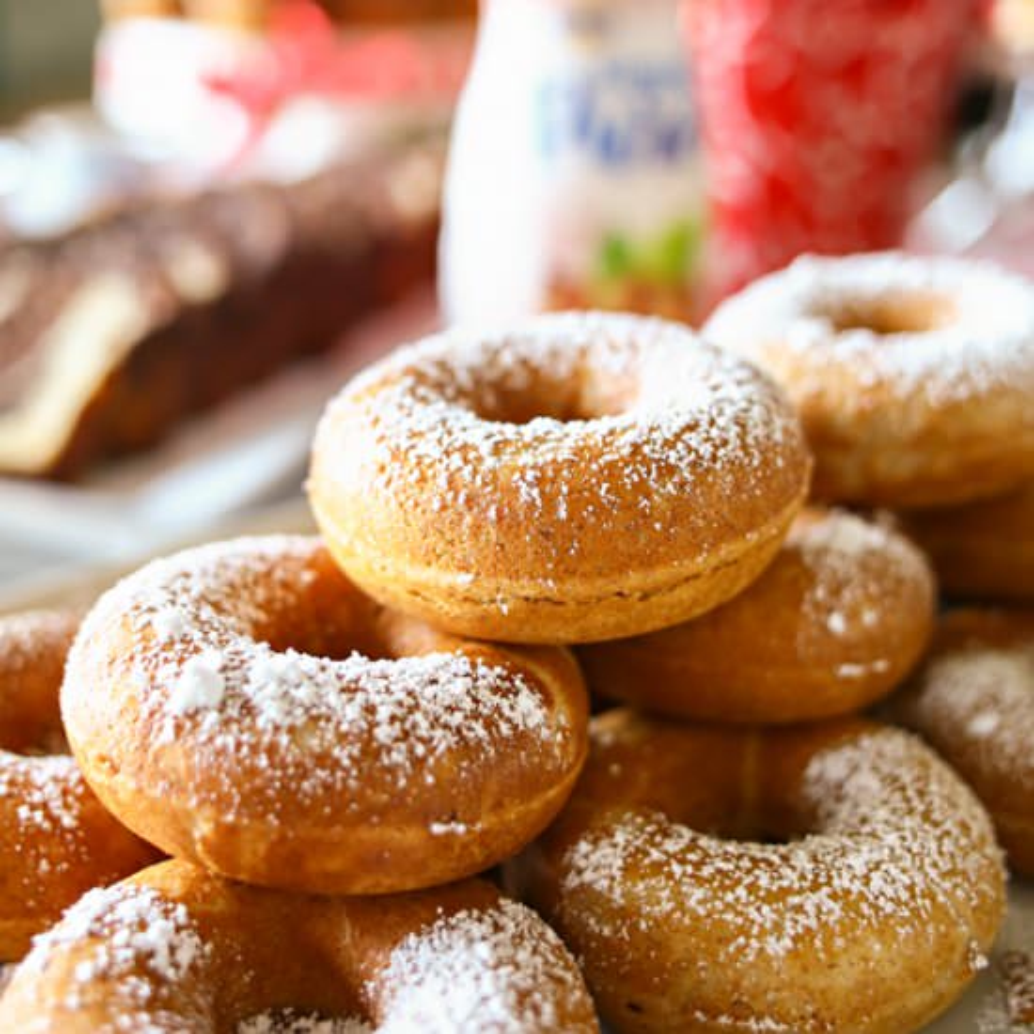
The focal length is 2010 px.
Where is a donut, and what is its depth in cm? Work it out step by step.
Pixel: (314, 724)
Edge pixels: (66, 672), (574, 781)
Size in the image = √((574 − 66)² + (781 − 672)²) = 520 px
Real size ≈ 7.3 cm
Depth = focal length × real size / size in the image = 2010 × 7.3 / 520 = 28.2 cm
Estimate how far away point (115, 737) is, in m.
0.28
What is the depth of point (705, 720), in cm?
33.7
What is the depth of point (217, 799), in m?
0.27
